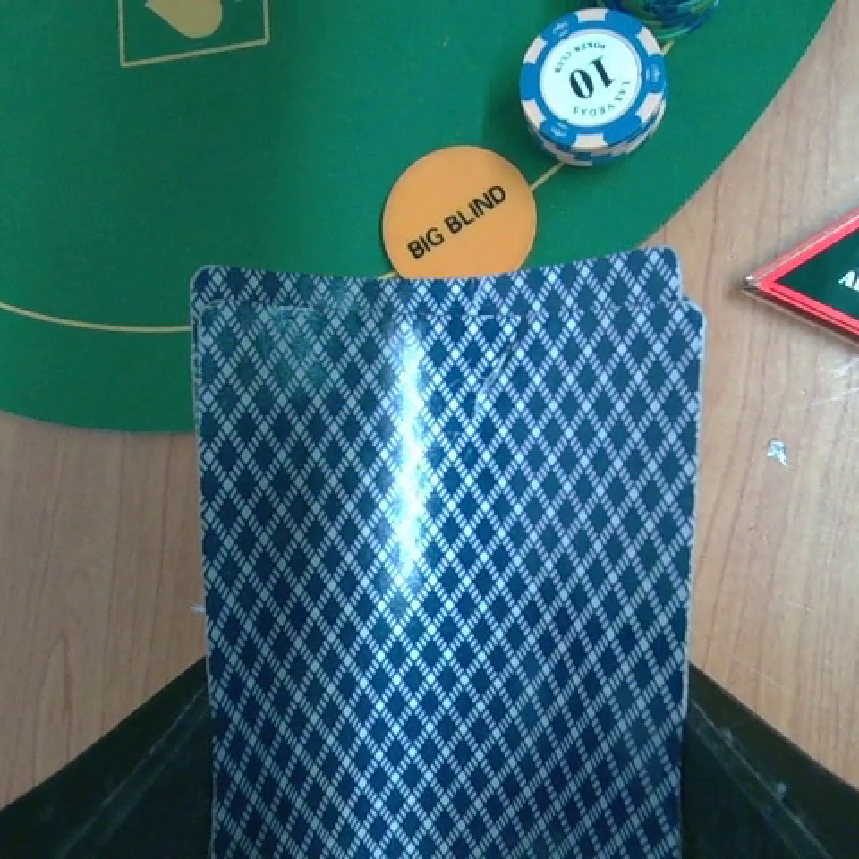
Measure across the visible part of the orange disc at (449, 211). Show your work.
Actual size ≈ 4.8 cm
Endpoints: (385, 211), (535, 211)
Size in pixels = 535 - 385 = 150 px
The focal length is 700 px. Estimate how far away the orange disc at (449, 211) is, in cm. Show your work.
Distance from the camera = focal length * actual size / size in pixels = 700 * 4.8 / 150 = 22.4 cm
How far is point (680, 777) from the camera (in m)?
0.074
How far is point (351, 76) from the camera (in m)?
0.231
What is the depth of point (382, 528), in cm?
7.6
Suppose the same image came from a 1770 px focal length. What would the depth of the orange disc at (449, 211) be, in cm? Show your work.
Distance from the camera = focal length * actual size / size in pixels = 1770 * 4.8 / 150 = 56.6 cm
